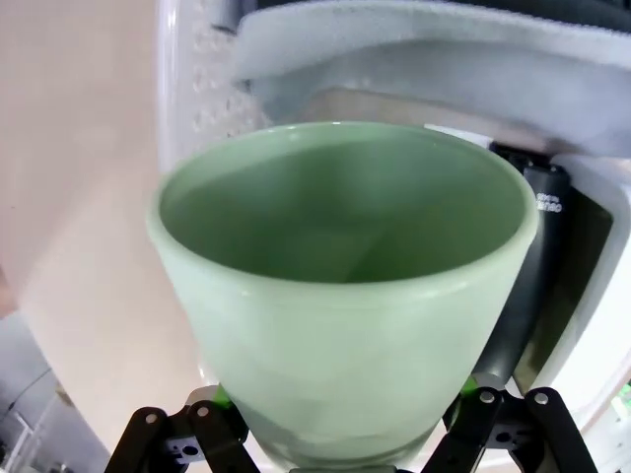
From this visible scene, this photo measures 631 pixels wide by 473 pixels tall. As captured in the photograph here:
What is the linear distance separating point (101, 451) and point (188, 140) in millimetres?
2655

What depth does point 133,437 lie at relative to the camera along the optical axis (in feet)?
0.285

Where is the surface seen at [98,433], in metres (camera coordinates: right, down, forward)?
(-0.264, 0.231, 0.332)

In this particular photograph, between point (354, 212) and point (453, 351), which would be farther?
point (354, 212)

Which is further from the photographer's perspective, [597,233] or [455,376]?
[597,233]

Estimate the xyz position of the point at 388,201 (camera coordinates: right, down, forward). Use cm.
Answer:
(2.4, -1.3, 11.6)

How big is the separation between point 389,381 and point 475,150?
6.8 centimetres

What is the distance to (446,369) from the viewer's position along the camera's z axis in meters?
0.072

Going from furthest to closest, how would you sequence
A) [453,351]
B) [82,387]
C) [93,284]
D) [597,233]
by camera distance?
[82,387], [93,284], [597,233], [453,351]

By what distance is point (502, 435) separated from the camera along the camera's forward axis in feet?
0.306

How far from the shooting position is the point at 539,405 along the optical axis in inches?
3.47

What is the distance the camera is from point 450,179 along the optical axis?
102 mm

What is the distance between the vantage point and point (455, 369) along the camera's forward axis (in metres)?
0.074

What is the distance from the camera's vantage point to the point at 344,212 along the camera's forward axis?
0.397ft

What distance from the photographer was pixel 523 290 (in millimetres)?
136

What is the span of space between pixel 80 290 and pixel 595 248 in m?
0.303

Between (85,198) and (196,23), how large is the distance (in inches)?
5.96

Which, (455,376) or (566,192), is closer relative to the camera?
(455,376)

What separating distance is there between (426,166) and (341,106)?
6.0cm

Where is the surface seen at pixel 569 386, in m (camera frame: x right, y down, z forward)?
(0.129, 0.074, 0.140)

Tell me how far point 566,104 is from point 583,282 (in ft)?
0.242

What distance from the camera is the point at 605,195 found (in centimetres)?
10.9

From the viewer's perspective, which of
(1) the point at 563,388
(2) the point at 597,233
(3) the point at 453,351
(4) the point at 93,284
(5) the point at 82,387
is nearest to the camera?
(3) the point at 453,351
